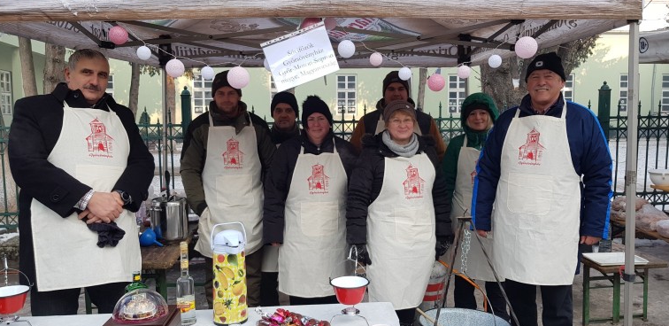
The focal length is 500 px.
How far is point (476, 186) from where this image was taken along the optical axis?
3.12 metres

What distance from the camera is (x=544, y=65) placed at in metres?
2.80

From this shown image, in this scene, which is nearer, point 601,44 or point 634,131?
point 634,131

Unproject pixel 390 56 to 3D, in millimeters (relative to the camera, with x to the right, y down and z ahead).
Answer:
(590, -1119, 5291)

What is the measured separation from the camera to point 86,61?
249 cm

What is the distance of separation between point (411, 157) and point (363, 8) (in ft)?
3.76

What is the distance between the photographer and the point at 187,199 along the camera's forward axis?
374 cm

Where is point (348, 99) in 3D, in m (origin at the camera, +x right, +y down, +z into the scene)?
(0.58, -2.68, 21.37)

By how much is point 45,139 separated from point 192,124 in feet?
4.20

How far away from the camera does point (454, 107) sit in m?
21.6

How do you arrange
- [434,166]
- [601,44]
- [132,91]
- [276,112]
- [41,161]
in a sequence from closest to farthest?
[41,161]
[434,166]
[276,112]
[132,91]
[601,44]

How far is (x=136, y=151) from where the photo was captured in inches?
108

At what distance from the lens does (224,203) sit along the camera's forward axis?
3.50 metres

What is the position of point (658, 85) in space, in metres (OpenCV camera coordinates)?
(15.15, -3.61, 23.47)

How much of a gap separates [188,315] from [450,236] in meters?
1.81

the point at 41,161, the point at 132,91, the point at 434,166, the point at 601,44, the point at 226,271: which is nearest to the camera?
the point at 226,271

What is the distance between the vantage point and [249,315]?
213 centimetres

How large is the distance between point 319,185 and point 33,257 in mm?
1612

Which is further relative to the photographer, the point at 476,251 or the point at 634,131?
the point at 476,251

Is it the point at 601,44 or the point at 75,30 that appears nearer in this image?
the point at 75,30

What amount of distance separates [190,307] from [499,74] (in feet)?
18.0

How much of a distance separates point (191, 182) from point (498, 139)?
6.86 ft

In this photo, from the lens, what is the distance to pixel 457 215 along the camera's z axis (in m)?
3.72
